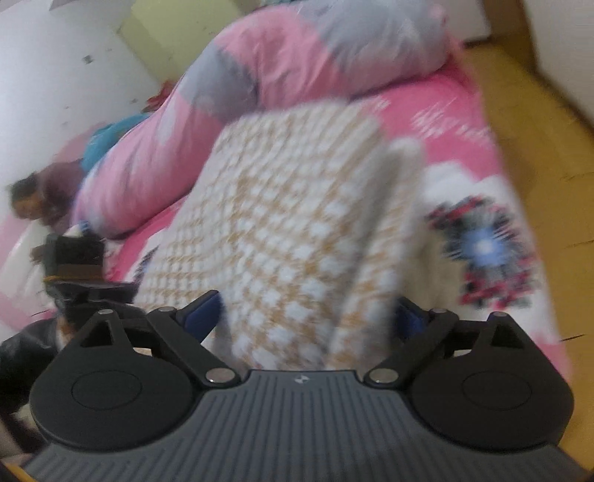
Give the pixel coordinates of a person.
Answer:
[40,196]

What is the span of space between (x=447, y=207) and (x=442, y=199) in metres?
0.015

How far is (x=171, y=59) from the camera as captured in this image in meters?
1.907

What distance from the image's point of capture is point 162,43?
1784 mm

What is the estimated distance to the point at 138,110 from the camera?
1.962 meters

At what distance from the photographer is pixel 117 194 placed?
720 millimetres

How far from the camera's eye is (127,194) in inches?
28.00

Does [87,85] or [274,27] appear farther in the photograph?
[87,85]

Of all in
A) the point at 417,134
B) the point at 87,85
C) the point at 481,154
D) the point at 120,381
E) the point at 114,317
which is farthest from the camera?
the point at 87,85

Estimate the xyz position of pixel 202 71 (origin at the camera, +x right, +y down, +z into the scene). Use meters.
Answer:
(-0.227, -0.375, 0.555)

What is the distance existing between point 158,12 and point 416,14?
2280 millimetres

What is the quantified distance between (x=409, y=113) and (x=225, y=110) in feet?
1.287

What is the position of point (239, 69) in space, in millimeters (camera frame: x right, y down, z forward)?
(-129, -353, 534)

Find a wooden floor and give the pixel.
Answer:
(538, 156)

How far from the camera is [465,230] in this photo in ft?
0.764

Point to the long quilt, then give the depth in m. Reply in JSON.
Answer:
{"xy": [297, 66], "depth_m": 0.514}

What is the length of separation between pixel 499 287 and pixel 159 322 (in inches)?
9.25

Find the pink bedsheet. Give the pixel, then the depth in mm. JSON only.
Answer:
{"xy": [452, 111], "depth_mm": 381}

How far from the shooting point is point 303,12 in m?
0.513

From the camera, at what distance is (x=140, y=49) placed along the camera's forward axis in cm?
185.3

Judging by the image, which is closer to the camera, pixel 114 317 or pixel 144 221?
pixel 114 317

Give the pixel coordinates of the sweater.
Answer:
(290, 230)
